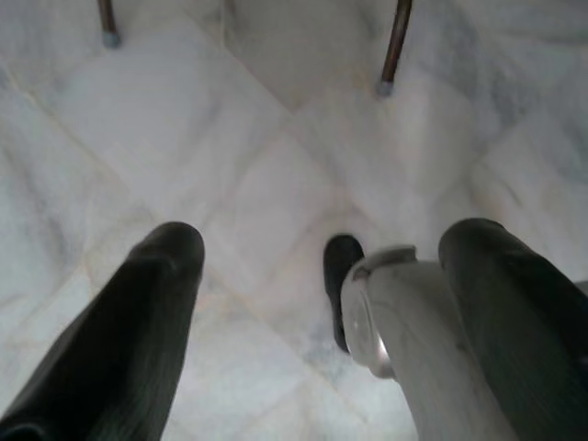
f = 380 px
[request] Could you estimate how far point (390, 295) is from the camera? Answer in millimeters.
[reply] roughly 221 millimeters
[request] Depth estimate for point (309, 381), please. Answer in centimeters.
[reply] roughly 60.9 centimeters
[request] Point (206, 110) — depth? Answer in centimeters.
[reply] roughly 61.0 centimeters
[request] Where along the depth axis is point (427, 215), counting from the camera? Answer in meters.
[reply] roughly 0.610 meters
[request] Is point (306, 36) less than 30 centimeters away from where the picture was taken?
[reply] no
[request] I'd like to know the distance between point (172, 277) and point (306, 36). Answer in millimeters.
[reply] roughly 625 millimeters
